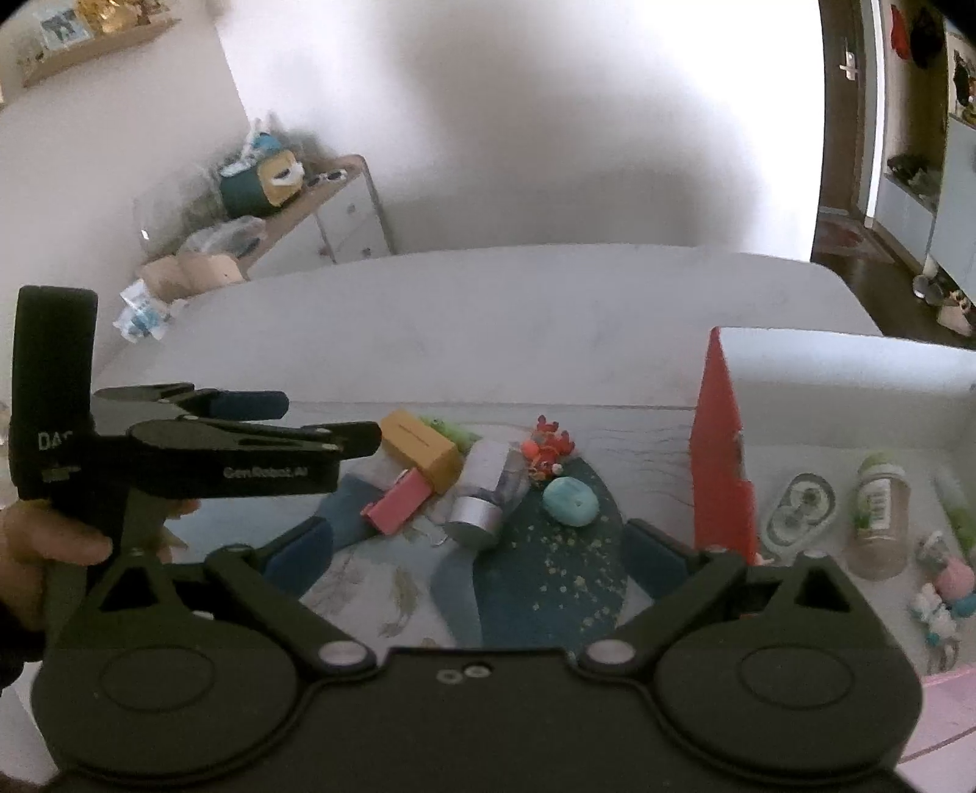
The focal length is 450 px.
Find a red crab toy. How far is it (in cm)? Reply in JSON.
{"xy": [549, 449], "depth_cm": 30.9}
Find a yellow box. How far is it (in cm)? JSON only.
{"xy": [421, 449], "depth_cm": 30.5}
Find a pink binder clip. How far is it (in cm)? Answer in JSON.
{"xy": [400, 501], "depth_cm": 29.2}
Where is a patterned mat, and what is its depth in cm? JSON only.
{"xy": [549, 580], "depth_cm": 25.7}
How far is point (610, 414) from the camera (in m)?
0.338
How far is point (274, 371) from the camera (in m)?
0.511
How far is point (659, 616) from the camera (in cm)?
6.4
